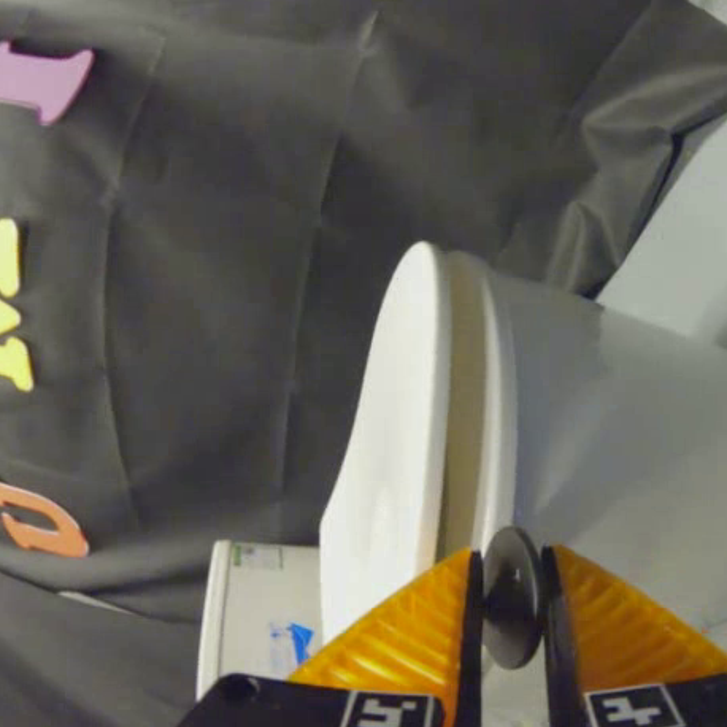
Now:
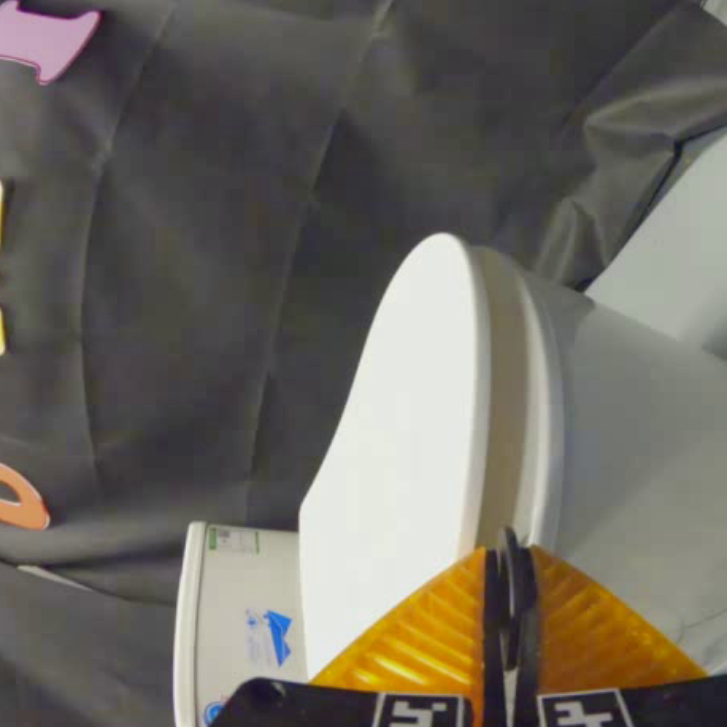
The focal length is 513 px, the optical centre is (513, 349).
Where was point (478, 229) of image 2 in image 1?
[484, 239]
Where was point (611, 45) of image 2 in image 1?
[598, 44]
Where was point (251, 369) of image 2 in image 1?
[275, 390]
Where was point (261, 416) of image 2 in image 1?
[288, 437]
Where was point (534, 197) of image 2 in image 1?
[539, 203]
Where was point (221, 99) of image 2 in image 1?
[220, 128]
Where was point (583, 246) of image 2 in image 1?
[593, 249]
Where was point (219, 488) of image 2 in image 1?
[252, 509]
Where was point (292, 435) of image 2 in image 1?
[322, 454]
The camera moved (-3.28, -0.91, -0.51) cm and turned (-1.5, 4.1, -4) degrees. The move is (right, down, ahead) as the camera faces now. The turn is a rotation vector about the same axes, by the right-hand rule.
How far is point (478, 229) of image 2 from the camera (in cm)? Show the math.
Same point in image 1: (484, 239)
Lens distortion: too large to triangulate
Depth: about 97.2 cm
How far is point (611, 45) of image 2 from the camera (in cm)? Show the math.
Same point in image 1: (598, 44)
Lens distortion: too large to triangulate
Depth: about 73.9 cm
